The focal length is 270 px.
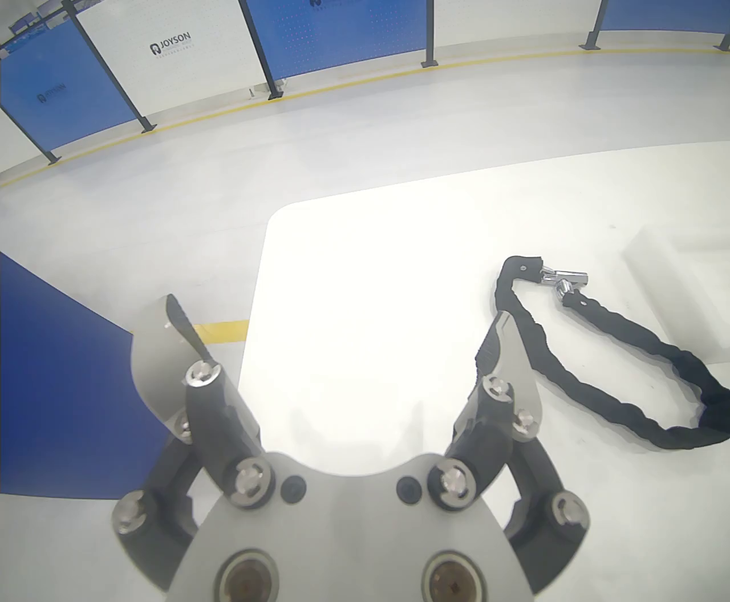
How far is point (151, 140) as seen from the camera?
261.2cm

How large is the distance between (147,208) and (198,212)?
20.03 inches

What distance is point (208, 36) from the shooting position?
220.5 cm

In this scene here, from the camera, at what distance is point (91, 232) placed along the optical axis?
6.065 feet

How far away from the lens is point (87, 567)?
0.807 m

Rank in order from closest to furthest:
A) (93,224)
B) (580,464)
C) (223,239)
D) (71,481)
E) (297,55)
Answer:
(580,464), (71,481), (223,239), (93,224), (297,55)

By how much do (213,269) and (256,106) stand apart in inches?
83.53

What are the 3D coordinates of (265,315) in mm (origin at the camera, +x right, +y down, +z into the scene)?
(-129, 21, 398)

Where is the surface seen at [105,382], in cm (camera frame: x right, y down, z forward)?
(-62.5, 20.3, 65.0)

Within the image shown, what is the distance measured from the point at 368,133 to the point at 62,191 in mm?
2966

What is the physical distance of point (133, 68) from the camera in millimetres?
2344

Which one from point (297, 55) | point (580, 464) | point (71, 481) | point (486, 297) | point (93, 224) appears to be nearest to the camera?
point (580, 464)

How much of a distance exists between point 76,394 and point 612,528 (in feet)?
3.139

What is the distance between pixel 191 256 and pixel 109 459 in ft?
3.547

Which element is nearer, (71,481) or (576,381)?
(576,381)

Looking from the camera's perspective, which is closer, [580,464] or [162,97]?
[580,464]

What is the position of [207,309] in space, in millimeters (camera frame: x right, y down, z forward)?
(-680, 37, 1253)

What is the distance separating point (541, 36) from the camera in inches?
87.43

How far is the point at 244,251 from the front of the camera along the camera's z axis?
1413 mm

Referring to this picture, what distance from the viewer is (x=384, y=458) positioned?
267 millimetres

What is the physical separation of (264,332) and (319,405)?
0.136 m

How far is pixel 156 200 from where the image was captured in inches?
74.55

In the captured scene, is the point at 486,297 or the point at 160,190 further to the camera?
the point at 160,190
